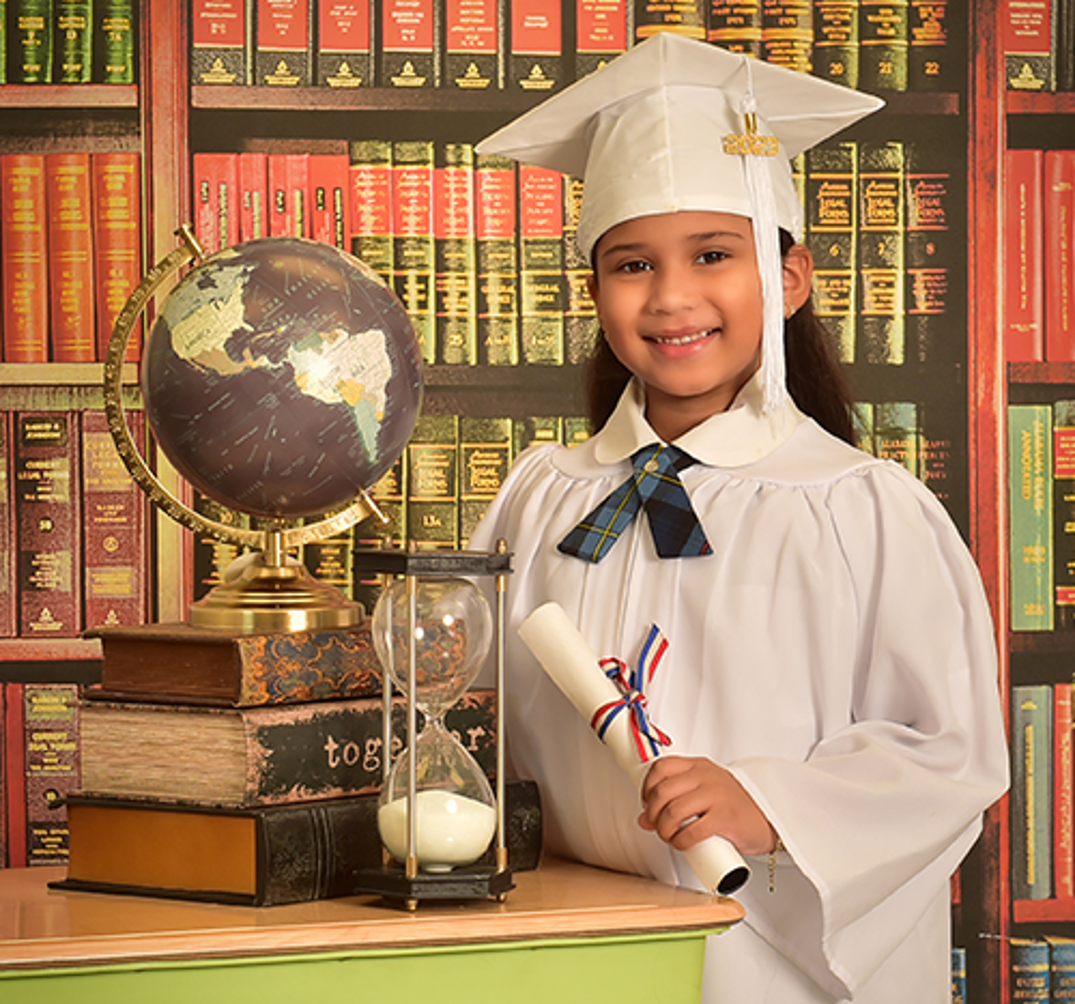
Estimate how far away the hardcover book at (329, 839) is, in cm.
189.7
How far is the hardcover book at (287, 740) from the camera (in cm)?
191.4
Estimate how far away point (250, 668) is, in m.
1.93
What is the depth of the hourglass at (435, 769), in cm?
184.7
